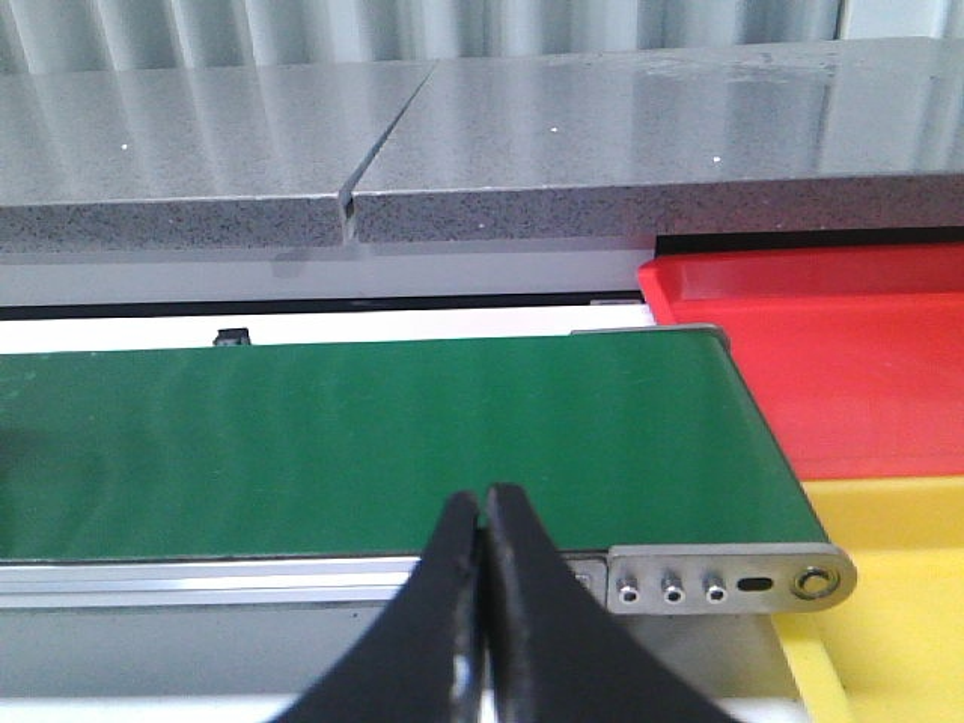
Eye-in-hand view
- the yellow tray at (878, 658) left or right of hand: right
- the yellow tray forward separation from the fingertips along the gripper's pointing direction (inches): 5.1
